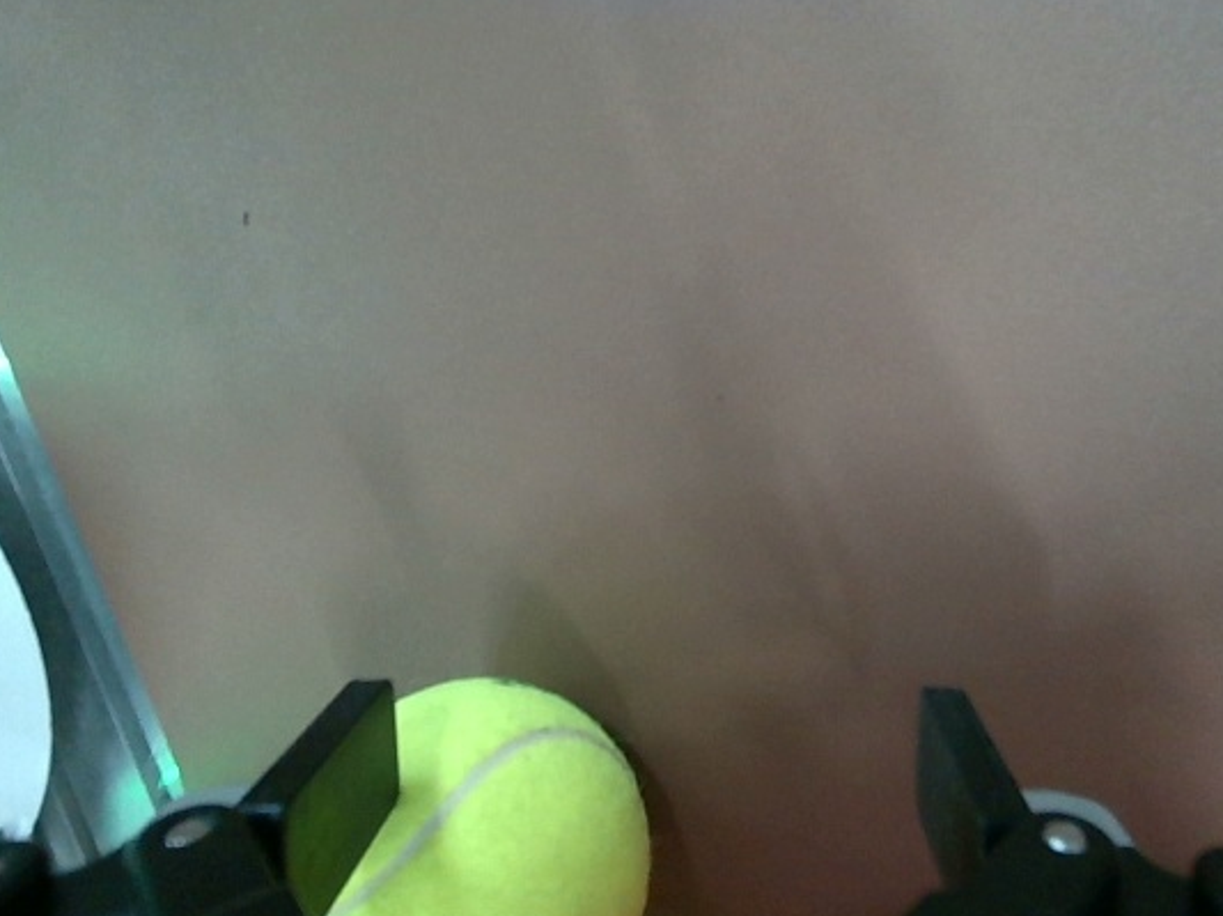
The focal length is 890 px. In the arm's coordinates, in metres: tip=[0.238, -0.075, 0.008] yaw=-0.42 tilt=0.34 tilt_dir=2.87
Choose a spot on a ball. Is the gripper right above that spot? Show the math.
Ball: pixel (517, 823)
Where the gripper would land: (697, 666)
Error right in the image ~ -0.016 m
Error up in the image ~ -0.009 m
Image right, in the arm's axes = (cos(yaw), sin(yaw)) = (cos(-0.42), sin(-0.42)) = (0.913, -0.408)
Image up, in the arm's axes = (-sin(yaw), cos(yaw)) = (0.408, 0.913)
Move = error right * image right + error up * image up = -0.016 * (0.913, -0.408) + (-0.009) * (0.408, 0.913) = (-0.018, -0.002) m
Target = tip + move = (0.238, -0.075) + (-0.018, -0.002) = (0.220, -0.077) m
Length of the move = sqrt((-0.018)**2 + (-0.002)**2) = 0.018 m
Lined up (within 0.02 m)? 0.018 < 0.02, so yes
